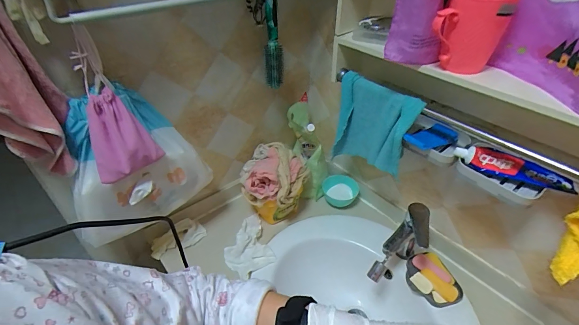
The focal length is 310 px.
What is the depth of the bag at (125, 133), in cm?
50.8
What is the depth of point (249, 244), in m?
0.766
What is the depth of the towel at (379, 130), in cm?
66.8
